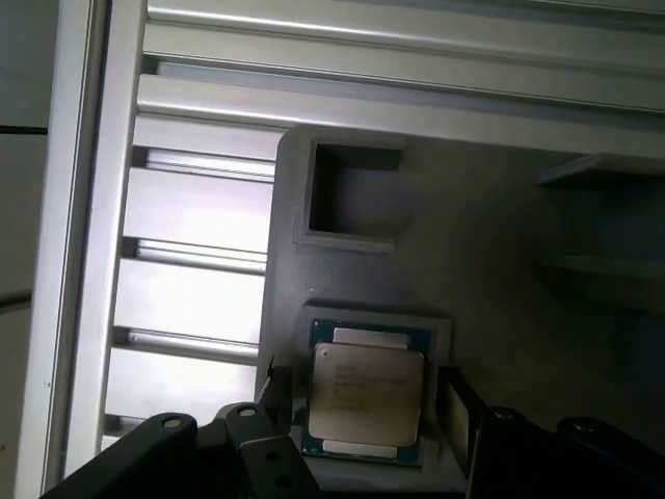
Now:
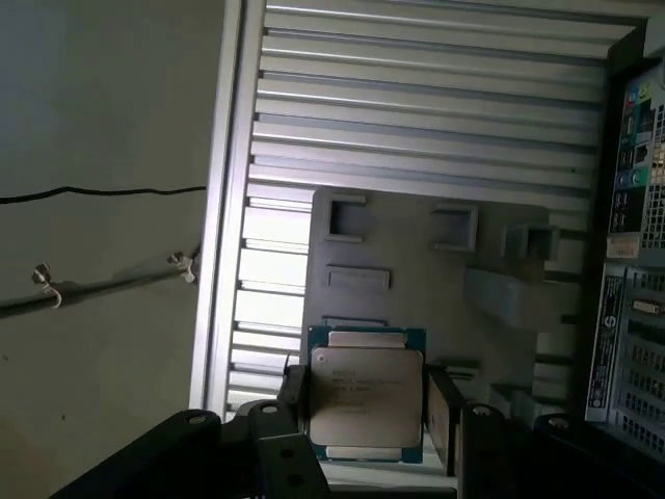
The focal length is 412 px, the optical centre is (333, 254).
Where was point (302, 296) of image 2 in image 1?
[254, 363]
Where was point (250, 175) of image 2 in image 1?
[143, 99]
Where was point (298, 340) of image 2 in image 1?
hidden
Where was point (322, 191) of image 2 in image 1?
[299, 132]
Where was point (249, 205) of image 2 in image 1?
[142, 165]
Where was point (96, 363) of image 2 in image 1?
hidden
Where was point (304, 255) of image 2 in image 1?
[259, 274]
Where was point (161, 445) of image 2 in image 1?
on the gripper
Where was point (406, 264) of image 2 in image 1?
[481, 298]
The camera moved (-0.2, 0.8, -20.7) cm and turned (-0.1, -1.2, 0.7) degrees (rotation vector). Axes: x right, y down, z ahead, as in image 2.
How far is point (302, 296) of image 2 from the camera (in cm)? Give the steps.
Match in image 1: (254, 363)
Lens distortion: small
Corrected for the turn = (254, 363) rotated by (0.1, 1.2, -0.7) degrees = (264, 363)
Shift in y = 363 - 296 = 67 px
Pixels from centre = 363 - 254 = 109 px
Depth = (focal length * move down - pixels from centre * move ahead) / shift = (412 * 0.8 - 109 * (-20.7)) / 67 = (329.6 - (-2256.3)) / 67 = 2585.9 / 67 = 38.6 cm
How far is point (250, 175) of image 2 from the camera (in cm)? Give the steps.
Match in image 1: (143, 99)
Lens distortion: small
Corrected for the turn = (143, 99) rotated by (0.1, 1.2, -0.7) degrees = (151, 102)
Shift in x = 151 - 250 = -99 px
Pixels from centre = 151 - 333 = -182 px
Depth = (focal length * move right - pixels from centre * move ahead) / shift = (412 * (-0.2) - (-182) * (-20.7)) / (-99) = (-82.4 - 3767.4) / (-99) = -3849.8 / (-99) = 38.9 cm
